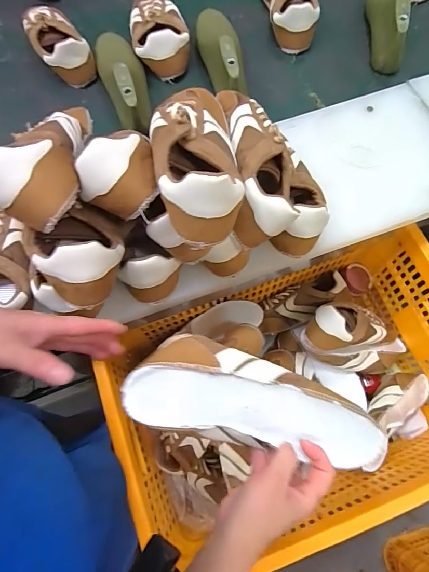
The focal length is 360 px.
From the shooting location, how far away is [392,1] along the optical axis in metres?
0.67

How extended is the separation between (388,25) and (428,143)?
0.798 feet

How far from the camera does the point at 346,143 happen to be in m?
0.60

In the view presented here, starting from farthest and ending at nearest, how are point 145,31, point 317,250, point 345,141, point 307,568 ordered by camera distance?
point 307,568 > point 145,31 > point 345,141 > point 317,250

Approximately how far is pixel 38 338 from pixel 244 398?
189 mm

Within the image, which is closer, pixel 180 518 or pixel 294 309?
pixel 180 518

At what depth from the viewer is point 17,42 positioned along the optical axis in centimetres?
75.8

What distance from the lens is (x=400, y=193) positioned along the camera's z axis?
22.05 inches

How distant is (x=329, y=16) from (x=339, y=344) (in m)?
0.66

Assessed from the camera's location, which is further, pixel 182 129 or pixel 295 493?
pixel 182 129

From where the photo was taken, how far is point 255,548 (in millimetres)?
296

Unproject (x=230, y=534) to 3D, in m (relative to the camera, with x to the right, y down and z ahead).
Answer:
(0.014, 0.206, 0.300)

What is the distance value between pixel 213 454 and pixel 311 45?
83.2 cm

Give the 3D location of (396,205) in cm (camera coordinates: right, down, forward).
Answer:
(27.7, -12.3, 55.1)

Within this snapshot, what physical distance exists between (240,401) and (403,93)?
0.62 m

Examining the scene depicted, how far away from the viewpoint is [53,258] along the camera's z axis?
1.250 feet

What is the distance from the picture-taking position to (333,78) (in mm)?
711

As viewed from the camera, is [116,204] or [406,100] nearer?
[116,204]

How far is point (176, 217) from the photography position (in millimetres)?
363

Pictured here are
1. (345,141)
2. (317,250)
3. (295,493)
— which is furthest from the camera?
(345,141)

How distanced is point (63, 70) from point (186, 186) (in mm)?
543

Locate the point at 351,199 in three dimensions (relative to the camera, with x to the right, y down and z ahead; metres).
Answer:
(0.213, -0.135, 0.563)

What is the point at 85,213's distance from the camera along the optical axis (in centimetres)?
43.3
